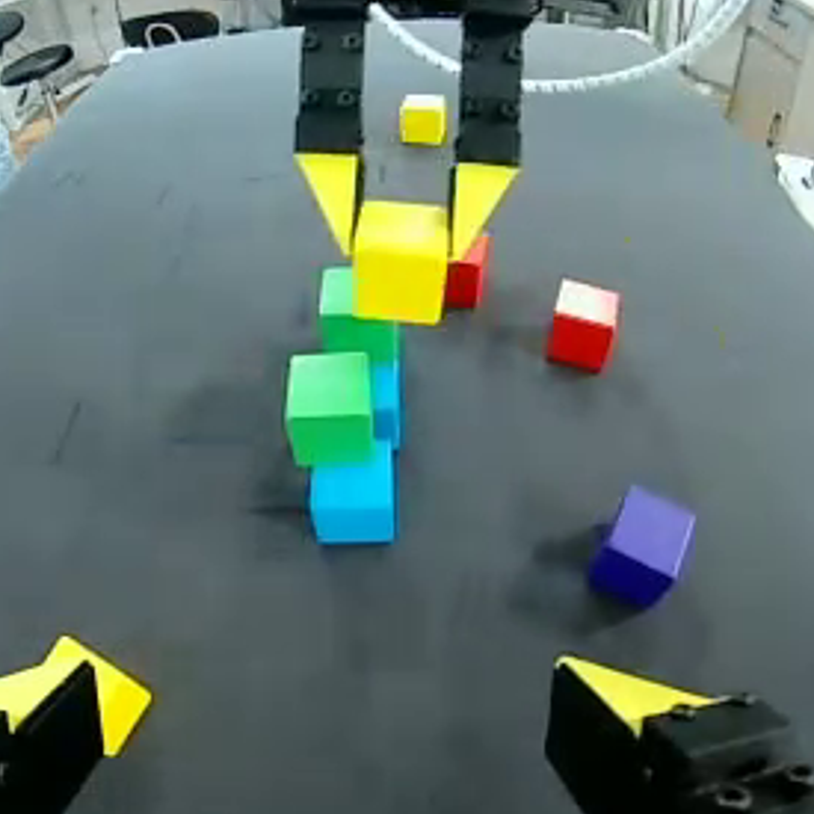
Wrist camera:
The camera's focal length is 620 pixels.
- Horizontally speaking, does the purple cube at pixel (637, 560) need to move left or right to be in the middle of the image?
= left
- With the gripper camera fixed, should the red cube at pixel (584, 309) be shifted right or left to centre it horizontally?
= left
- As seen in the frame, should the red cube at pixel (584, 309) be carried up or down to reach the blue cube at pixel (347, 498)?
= down
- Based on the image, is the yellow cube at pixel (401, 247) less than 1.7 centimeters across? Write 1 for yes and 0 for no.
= 0
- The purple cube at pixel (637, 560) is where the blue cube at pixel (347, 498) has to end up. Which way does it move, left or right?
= right
